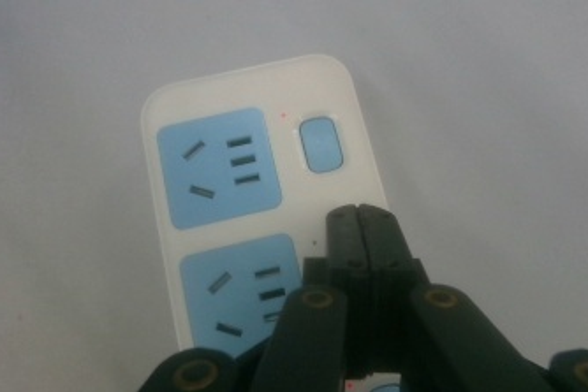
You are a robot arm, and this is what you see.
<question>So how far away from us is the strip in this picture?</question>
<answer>The z-distance from the camera to the strip is 12.4 cm.</answer>
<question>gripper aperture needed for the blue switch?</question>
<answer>The width of the blue switch is 1.2 cm.</answer>
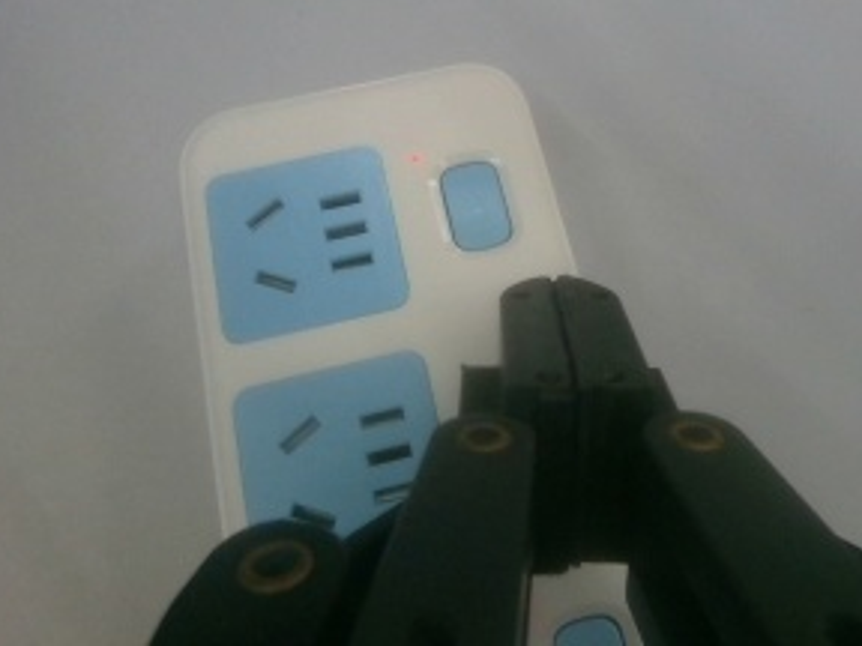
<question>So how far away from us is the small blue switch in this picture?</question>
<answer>The z-distance from the camera to the small blue switch is 12.5 cm.</answer>
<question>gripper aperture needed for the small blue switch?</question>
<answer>The width of the small blue switch is 1.1 cm.</answer>
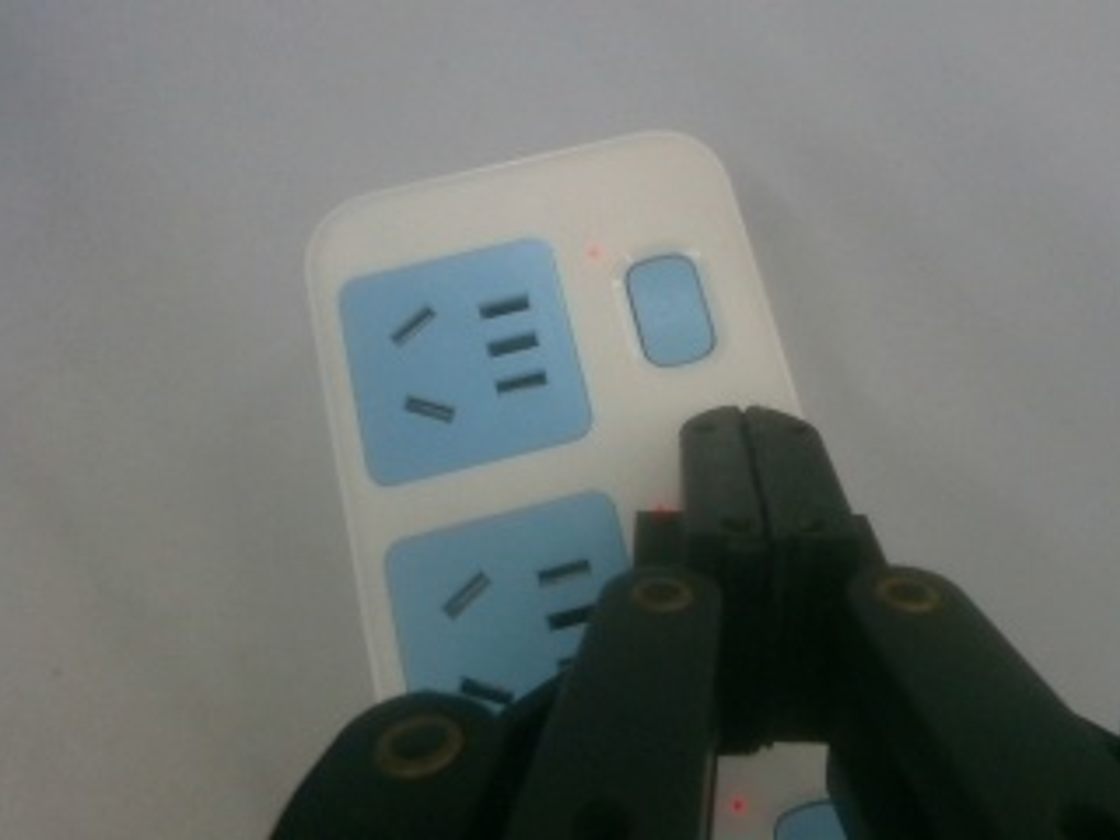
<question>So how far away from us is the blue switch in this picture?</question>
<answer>The z-distance from the camera to the blue switch is 12.0 cm.</answer>
